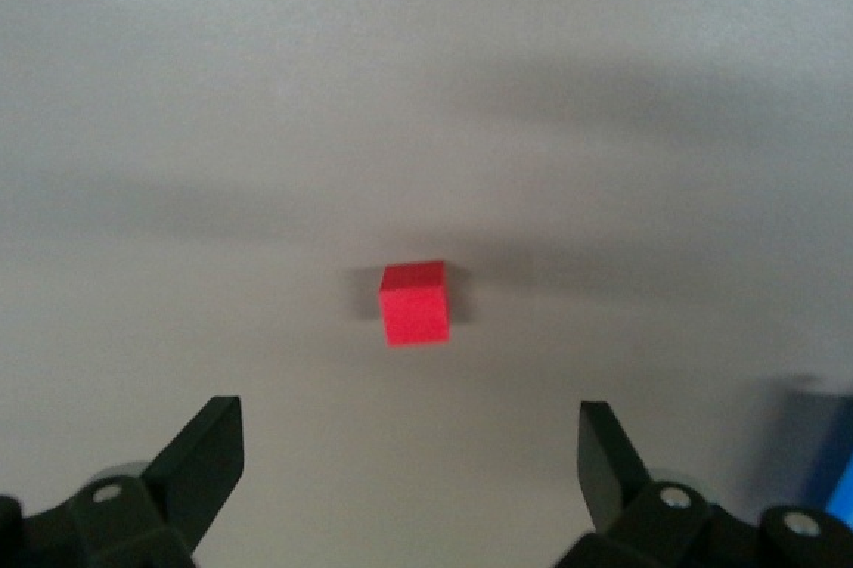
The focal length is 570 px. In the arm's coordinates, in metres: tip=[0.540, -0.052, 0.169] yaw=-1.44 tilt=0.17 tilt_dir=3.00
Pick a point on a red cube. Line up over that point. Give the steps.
Red cube: at (415, 309)
Where the gripper would land: (438, 276)
Error right in the picture ≈ -0.012 m
Error up in the picture ≈ -0.016 m
Picture right, in the arm's axes = (cos(yaw), sin(yaw)) = (cos(-1.44), sin(-1.44)) = (0.130, -0.991)
Picture up, in the arm's axes = (-sin(yaw), cos(yaw)) = (0.991, 0.130)
Move = error right × picture right + error up × picture up = -0.012 × (0.130, -0.991) + (-0.016) × (0.991, 0.130) = (-0.017, 0.010) m
New position = tip + move = (0.540, -0.052) + (-0.017, 0.010) = (0.523, -0.042) m
Distance to move = √((-0.017)² + 0.010²) = 0.01972 m
Lined up before the move (within 0.02 m)? 0.01972 < 0.02, so yes
